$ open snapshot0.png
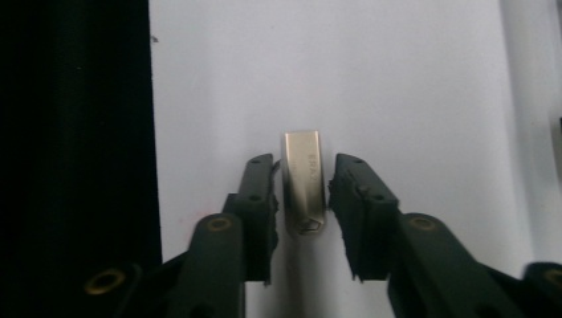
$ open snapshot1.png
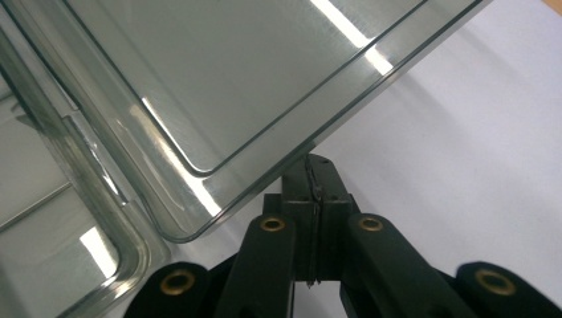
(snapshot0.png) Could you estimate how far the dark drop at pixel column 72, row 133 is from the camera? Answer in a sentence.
The dark drop at pixel column 72, row 133 has a depth from the camera of 111mm.
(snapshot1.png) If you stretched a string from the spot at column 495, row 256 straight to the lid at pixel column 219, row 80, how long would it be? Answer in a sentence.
The distance from the spot at column 495, row 256 to the lid at pixel column 219, row 80 is 131mm.
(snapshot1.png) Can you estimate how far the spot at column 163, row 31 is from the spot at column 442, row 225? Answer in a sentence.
The spot at column 442, row 225 and the spot at column 163, row 31 sit about 144mm from each other.
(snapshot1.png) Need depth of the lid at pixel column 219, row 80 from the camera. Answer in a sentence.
The camera's distance to the lid at pixel column 219, row 80 comes out to 124mm.
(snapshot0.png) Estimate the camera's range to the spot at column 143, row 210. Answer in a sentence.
The spot at column 143, row 210 is at a depth of 110mm.
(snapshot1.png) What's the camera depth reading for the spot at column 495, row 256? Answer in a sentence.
The distance between the lens and the spot at column 495, row 256 is 110mm.
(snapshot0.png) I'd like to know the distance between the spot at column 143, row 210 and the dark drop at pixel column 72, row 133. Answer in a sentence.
The 3D distance between the spot at column 143, row 210 and the dark drop at pixel column 72, row 133 comes to 41mm.
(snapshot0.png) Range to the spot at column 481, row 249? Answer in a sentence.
The spot at column 481, row 249 is at a depth of 108mm.
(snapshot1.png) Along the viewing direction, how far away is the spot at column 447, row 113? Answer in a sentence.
The z-distance from the camera to the spot at column 447, row 113 is 128mm.
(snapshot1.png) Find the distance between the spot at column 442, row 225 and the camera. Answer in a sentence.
Relative to the camera, the spot at column 442, row 225 sits at a depth of 112mm.
